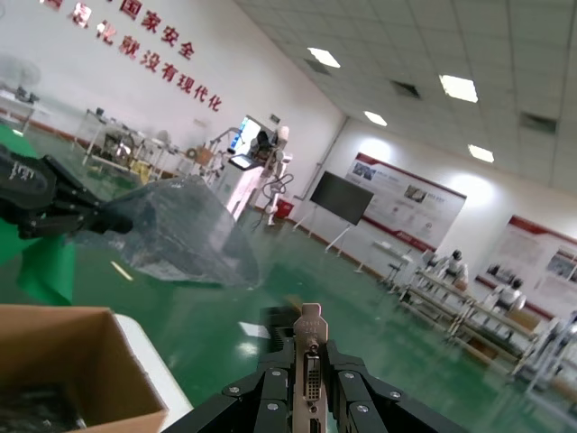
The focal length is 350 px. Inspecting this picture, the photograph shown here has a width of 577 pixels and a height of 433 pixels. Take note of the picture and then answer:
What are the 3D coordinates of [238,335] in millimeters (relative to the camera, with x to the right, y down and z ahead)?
(-397, 889, 2692)

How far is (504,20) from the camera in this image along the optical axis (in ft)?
12.13

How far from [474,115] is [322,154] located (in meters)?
4.18

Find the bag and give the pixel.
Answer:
(180, 231)

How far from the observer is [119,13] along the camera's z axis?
18.548ft

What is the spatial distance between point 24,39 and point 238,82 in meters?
3.60

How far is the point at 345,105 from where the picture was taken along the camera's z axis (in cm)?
915.3

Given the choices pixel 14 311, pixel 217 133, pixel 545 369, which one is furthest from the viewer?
pixel 217 133

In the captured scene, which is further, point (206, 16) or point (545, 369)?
point (206, 16)

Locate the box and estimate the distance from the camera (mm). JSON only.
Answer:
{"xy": [62, 353], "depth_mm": 583}

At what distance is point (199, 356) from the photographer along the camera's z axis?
220.8 cm

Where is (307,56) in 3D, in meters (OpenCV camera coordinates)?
(0.363, -3.371, 7.305)

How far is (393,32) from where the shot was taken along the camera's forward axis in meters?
4.96

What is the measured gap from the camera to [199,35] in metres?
6.51

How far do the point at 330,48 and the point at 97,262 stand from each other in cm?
551.8

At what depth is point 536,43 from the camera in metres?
3.77

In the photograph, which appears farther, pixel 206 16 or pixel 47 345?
pixel 206 16

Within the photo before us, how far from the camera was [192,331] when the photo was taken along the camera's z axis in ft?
8.01

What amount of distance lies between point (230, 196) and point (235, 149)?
454.0cm
